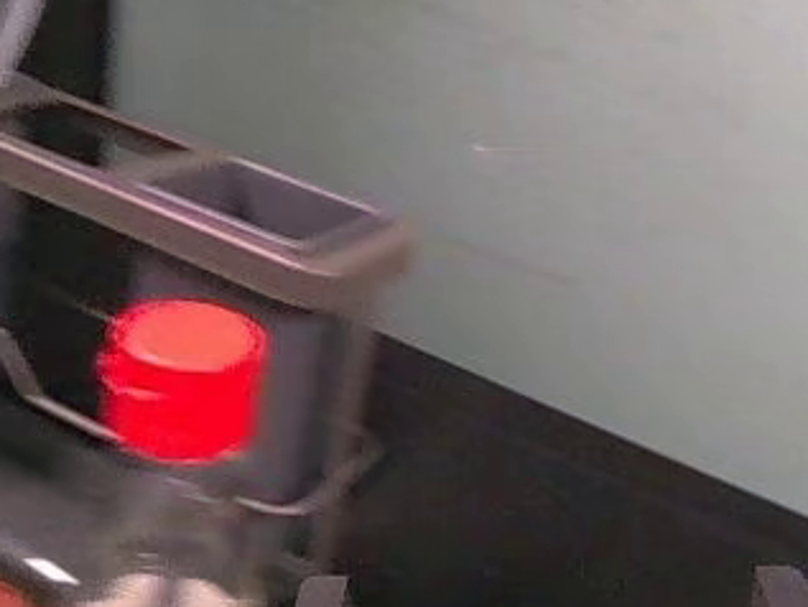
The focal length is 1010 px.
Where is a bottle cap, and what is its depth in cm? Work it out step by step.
Position in the image: (182, 360)
Opposite edges: (168, 460), (188, 301)
Span in pixels = sqrt((188 - 168)^2 + (460 - 301)^2) = 160 px
Physical span: about 3.2 cm
Distance from the camera = focal length * physical span / span in pixels = 1010 * 3.2 / 160 = 20.2 cm
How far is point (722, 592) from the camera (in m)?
0.447
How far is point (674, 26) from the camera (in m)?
0.783
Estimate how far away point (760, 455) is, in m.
0.836
